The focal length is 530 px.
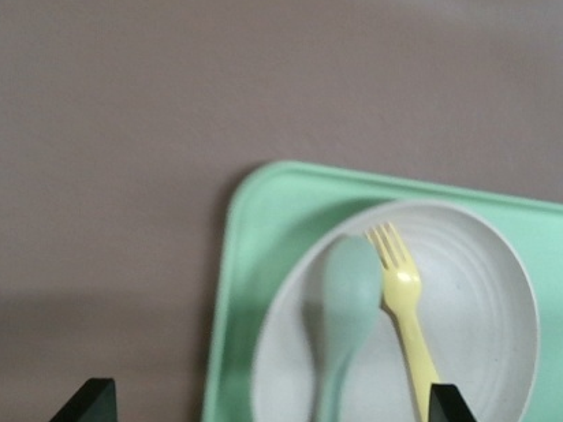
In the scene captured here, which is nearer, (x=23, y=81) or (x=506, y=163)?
(x=23, y=81)

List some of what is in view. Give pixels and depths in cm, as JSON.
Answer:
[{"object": "plate", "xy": [480, 288], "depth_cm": 32.5}]

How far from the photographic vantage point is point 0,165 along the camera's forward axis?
0.839 feet

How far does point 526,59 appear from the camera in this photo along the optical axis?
0.354 meters

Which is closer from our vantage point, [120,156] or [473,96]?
[120,156]

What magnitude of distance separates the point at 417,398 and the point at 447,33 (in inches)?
9.03

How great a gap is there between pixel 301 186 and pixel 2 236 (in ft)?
0.502

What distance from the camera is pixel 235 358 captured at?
294 mm

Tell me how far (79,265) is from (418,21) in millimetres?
243

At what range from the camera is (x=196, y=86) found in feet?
0.931

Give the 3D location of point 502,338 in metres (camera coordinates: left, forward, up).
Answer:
(-0.141, 0.330, -0.081)

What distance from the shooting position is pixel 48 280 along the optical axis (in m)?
0.266

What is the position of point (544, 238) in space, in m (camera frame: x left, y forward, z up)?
(-0.182, 0.356, -0.019)

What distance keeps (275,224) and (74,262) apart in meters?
0.105

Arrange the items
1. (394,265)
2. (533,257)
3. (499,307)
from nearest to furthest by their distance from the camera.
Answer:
(394,265), (499,307), (533,257)

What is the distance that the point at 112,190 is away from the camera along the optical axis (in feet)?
0.896

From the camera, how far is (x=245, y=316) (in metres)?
0.294

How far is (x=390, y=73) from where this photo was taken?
0.322 m
